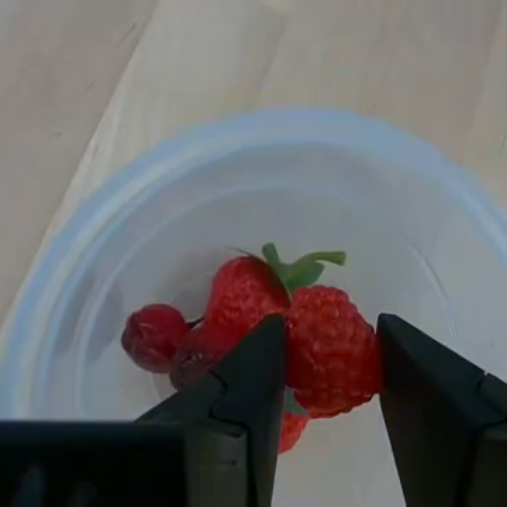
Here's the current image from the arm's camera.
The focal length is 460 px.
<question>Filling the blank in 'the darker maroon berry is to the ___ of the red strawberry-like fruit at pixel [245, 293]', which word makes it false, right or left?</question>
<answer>right</answer>
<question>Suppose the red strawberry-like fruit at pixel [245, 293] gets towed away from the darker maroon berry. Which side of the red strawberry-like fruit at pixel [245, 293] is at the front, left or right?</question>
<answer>right</answer>
